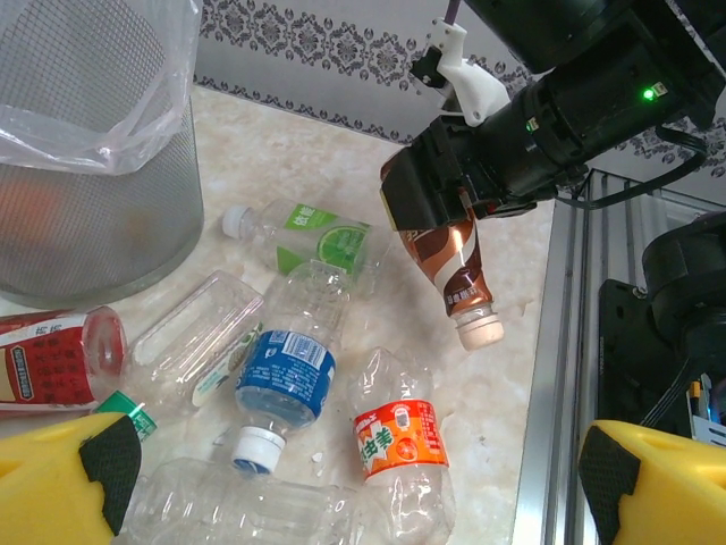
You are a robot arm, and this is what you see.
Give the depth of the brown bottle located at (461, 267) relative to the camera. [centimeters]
32.8 cm.
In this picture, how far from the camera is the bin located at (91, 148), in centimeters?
26.8 cm.
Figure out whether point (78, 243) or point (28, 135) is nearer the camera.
Point (28, 135).
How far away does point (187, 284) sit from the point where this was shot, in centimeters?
41.8 cm.
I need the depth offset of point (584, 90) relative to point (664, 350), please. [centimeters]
-12.1 cm.
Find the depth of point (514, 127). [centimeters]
26.2 cm.
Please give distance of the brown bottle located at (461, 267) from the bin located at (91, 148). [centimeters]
25.5 cm.
